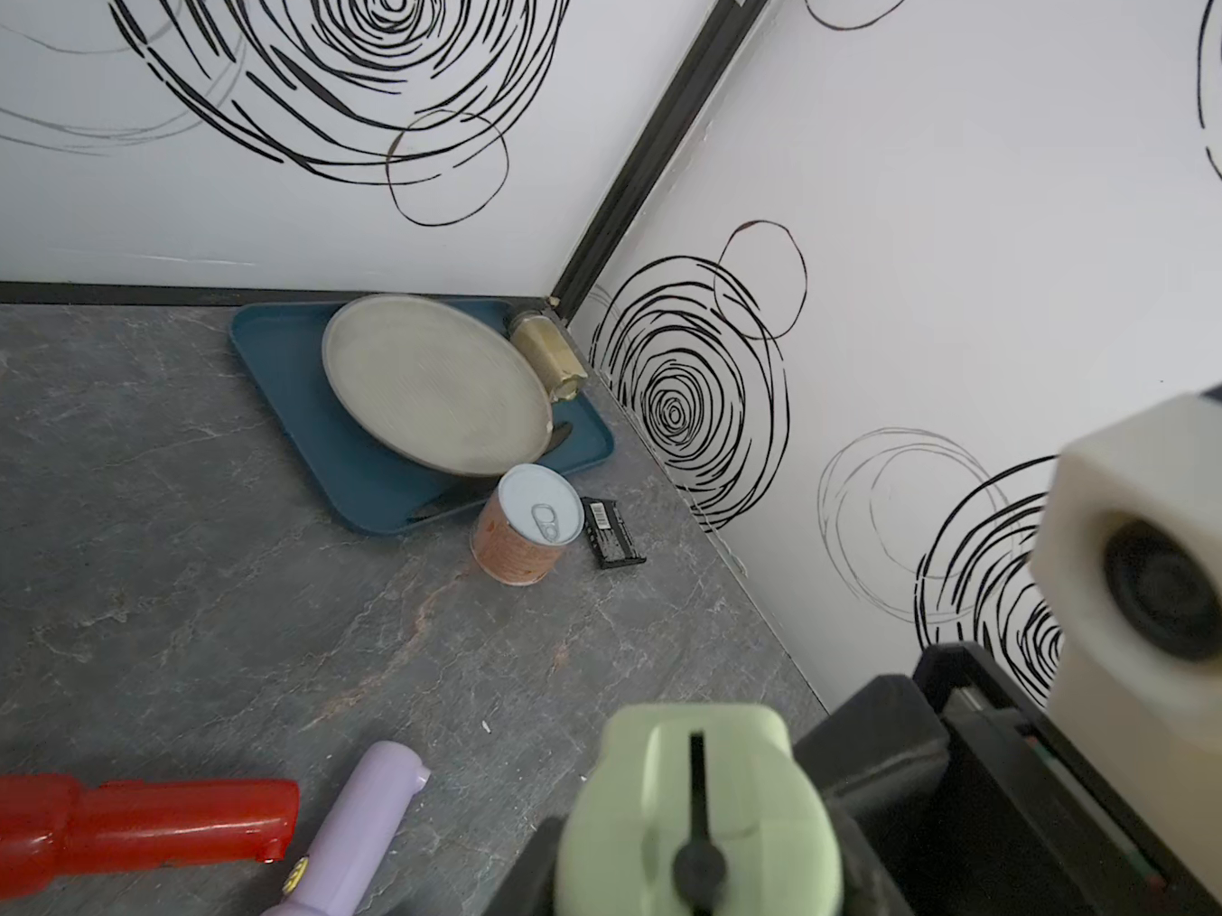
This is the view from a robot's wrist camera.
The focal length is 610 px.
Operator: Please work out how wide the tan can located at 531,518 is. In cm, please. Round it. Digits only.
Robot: 7
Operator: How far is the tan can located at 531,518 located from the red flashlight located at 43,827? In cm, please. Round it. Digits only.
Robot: 29
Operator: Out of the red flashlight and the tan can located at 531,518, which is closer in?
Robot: red flashlight
